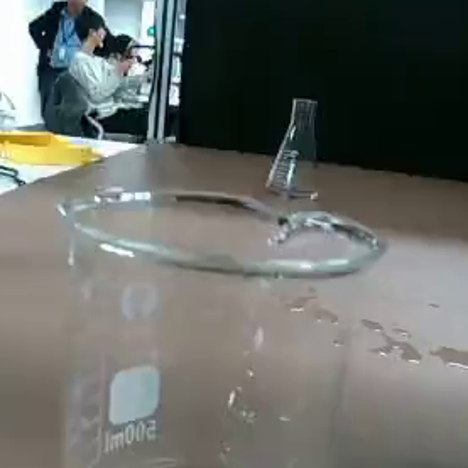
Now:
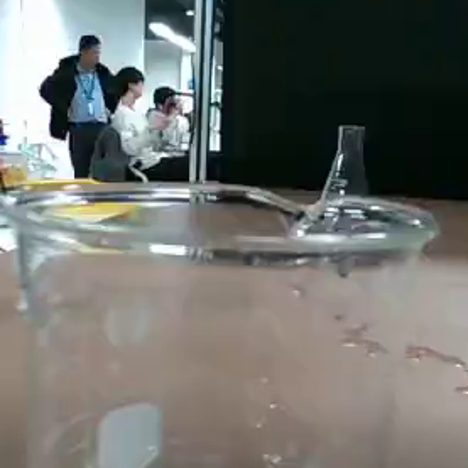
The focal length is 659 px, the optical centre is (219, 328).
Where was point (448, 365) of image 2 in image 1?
[368, 329]
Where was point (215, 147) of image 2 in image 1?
[174, 101]
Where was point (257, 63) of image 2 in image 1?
[219, 23]
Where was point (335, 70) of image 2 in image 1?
[295, 36]
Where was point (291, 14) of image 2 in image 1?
out of view
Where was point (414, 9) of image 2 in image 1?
out of view
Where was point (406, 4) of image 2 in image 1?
out of view
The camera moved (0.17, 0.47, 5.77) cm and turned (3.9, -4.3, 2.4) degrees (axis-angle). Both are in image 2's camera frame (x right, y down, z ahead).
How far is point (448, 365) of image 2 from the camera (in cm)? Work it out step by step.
Same point in image 1: (368, 329)
Lens distortion: small
Without the rotation = (368, 329) rotated by (-3.9, 4.3, -2.4) degrees = (422, 367)
Disparity in x = 422 - 448 = -26 px
Pixels from centre = 422 - 219 = 203 px
Depth = (focal length · move right - pixels from centre · move ahead) / disparity = (659 · 0.17 - 203 · 5.77) / (-26) = (112.03 - 1171.31) / (-26) = -1059.28 / (-26) = 40.7 cm
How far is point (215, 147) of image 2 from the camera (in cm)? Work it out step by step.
Same point in image 1: (174, 101)
Lens distortion: small
Without the rotation = (174, 101) rotated by (-3.9, 4.3, -2.4) degrees = (216, 152)
Disparity in y = 152 - 147 = 5 px, too small to triangulate
Depth by eye ≈ 155.4 cm
